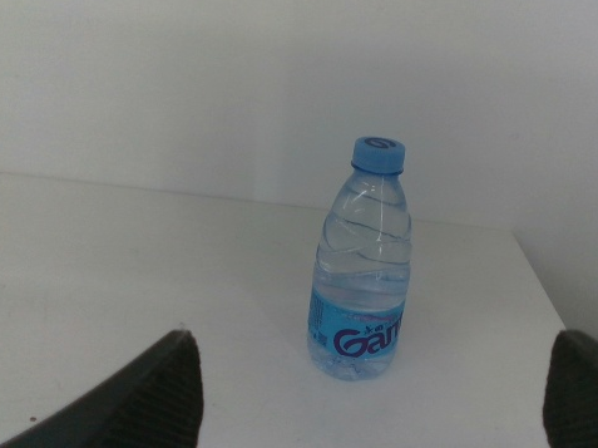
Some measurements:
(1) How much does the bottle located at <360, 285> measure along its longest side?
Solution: It's 16.4 cm long.
